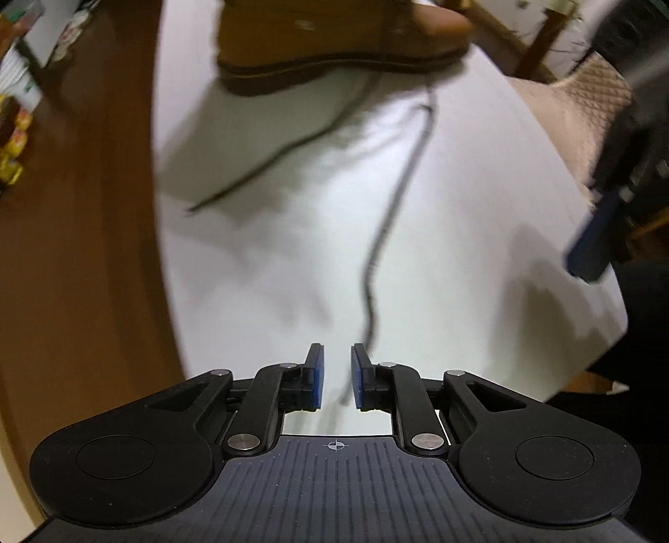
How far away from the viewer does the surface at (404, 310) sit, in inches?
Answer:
8.4 inches
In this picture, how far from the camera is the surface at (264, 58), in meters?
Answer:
0.218 meters
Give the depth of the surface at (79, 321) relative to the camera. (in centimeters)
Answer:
80.3 centimeters
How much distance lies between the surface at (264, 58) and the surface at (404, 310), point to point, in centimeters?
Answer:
23.5 centimeters
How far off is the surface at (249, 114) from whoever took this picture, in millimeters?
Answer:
245 millimeters
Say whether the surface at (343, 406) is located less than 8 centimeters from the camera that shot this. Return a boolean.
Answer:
false
